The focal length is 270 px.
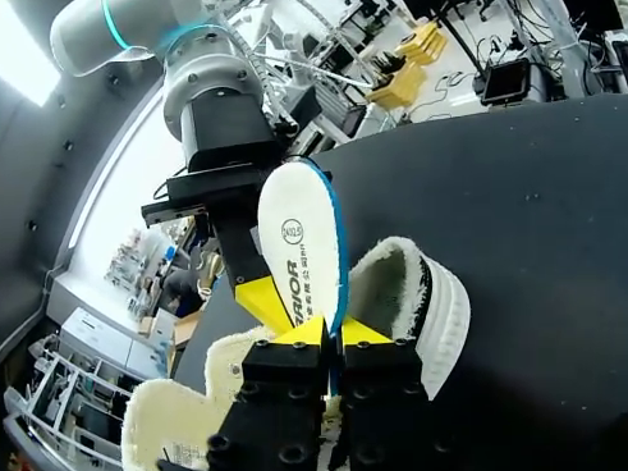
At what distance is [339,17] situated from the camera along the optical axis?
444.7 centimetres

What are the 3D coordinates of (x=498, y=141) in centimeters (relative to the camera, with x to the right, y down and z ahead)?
(14.8, -7.5, 17.2)

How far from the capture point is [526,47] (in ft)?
1.959

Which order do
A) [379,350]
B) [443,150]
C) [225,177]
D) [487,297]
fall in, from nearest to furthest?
[379,350] < [487,297] < [225,177] < [443,150]

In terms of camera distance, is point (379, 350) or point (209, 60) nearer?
point (379, 350)

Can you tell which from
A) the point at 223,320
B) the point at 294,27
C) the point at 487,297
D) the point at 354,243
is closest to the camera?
the point at 487,297

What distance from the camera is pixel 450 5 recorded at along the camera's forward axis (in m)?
2.050

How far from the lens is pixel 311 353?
88 millimetres

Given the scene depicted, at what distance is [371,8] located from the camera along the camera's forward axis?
13.899ft

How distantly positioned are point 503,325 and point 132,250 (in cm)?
485.2

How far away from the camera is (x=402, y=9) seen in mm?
2740

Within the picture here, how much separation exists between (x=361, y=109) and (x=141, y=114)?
393.9cm

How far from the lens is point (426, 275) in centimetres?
12.8

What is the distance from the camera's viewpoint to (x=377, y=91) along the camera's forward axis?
1938mm

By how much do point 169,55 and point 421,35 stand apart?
107.33 inches

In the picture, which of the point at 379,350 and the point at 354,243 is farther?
the point at 354,243

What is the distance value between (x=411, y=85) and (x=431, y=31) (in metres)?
0.832

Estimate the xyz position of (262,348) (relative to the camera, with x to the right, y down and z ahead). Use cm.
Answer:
(-1.9, 4.1, 9.1)

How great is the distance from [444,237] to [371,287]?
0.071 m

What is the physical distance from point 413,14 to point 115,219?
5.336m

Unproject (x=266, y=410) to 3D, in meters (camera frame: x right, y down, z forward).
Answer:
(-0.015, 0.052, 0.067)

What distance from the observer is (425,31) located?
1932 millimetres

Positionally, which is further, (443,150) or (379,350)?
(443,150)
